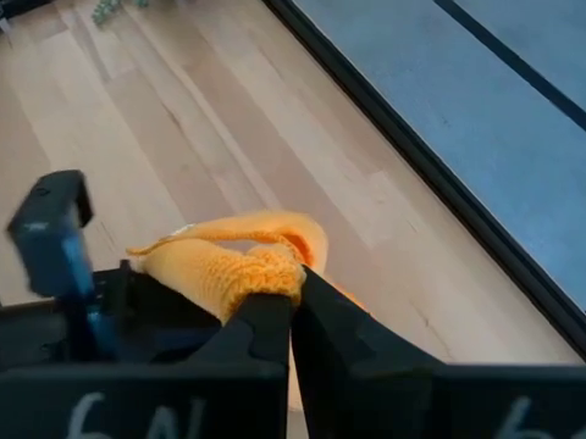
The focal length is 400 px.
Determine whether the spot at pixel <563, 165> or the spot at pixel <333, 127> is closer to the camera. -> The spot at pixel <333, 127>.
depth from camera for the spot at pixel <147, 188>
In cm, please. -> 40.9 cm.
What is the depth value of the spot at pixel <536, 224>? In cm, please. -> 138.0 cm.
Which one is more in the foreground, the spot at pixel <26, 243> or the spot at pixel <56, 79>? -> The spot at pixel <26, 243>.
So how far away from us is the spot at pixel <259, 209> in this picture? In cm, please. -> 41.0 cm.
